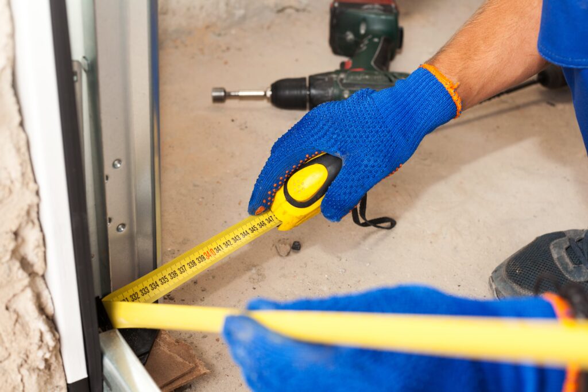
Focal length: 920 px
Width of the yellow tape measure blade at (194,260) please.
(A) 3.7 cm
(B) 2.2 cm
(B) 2.2 cm
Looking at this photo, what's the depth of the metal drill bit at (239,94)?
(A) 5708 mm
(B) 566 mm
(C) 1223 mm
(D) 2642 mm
(C) 1223 mm
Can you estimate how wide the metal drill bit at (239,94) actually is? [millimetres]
12 mm
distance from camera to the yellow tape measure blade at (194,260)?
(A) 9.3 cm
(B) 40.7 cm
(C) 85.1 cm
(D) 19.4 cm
(C) 85.1 cm
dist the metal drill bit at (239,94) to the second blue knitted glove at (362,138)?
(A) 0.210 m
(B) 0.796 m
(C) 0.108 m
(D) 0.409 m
(D) 0.409 m
